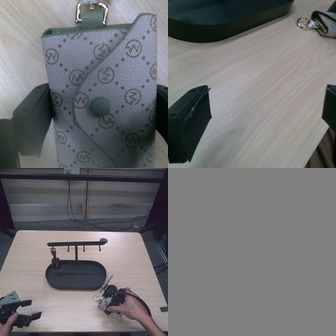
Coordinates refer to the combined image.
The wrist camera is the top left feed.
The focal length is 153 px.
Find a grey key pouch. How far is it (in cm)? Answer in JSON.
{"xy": [101, 101], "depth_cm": 6.7}
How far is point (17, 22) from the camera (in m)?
0.100
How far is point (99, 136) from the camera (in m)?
0.072
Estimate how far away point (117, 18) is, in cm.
9.6
